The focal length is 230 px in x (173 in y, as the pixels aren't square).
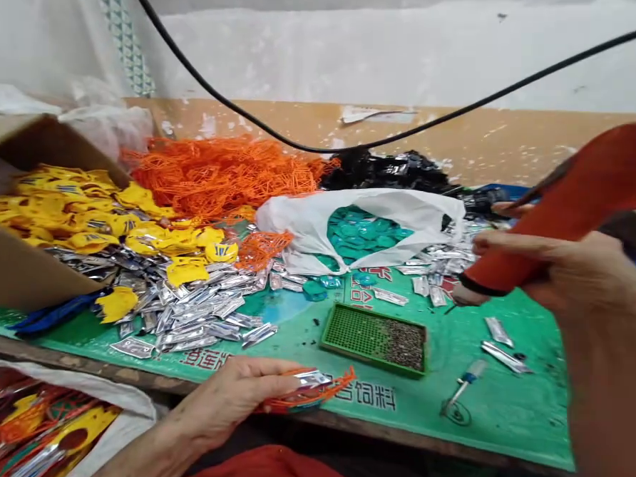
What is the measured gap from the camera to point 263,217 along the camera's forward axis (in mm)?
541

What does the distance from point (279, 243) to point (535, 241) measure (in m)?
0.36

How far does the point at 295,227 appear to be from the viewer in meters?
0.49

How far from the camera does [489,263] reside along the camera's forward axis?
0.24 metres

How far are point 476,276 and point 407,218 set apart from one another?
1.161 ft

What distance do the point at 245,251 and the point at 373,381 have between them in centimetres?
36.0

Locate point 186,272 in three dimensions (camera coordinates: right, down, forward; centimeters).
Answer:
(-23.7, 8.0, 37.4)

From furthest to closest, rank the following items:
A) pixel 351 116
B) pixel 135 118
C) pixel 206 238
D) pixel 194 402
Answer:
pixel 351 116, pixel 135 118, pixel 206 238, pixel 194 402

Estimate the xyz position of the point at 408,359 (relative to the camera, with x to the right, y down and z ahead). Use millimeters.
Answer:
(119, 214, 313)

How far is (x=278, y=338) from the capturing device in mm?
329

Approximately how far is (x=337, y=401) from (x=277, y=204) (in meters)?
0.48

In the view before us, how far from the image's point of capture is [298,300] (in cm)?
40.1

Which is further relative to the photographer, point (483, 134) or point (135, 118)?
point (483, 134)

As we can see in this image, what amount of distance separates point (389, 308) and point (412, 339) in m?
0.08

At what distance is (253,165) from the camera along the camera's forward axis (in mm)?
658

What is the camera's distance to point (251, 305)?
37.0cm

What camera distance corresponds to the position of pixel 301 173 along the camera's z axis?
60.5 cm

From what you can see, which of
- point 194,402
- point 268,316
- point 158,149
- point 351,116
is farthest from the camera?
point 351,116

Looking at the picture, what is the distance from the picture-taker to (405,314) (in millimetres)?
408

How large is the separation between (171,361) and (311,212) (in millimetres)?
417

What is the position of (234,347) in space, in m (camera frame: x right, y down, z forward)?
(-0.121, 0.211, 0.304)

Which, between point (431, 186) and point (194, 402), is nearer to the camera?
point (194, 402)
